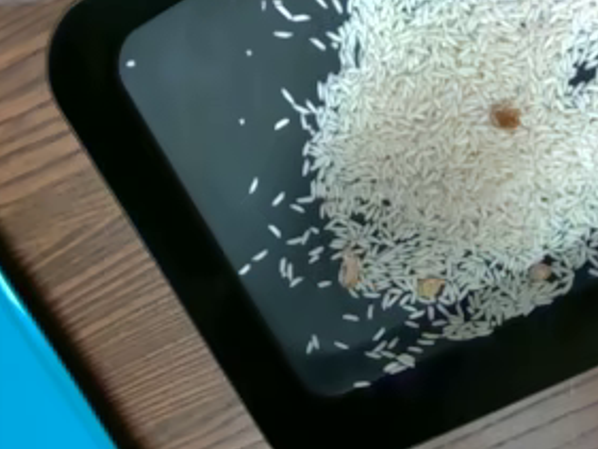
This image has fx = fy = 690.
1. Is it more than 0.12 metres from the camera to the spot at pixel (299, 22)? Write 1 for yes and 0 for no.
1
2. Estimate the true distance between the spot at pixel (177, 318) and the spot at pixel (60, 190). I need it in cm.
Around 6.9 centimetres, point to point.
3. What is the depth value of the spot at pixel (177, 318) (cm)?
I'd say 28.6 centimetres.
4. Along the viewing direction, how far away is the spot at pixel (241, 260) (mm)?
276 millimetres, roughly.
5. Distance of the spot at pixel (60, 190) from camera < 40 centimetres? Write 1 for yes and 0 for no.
1
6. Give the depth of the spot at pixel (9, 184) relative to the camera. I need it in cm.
I'd say 27.4 centimetres.
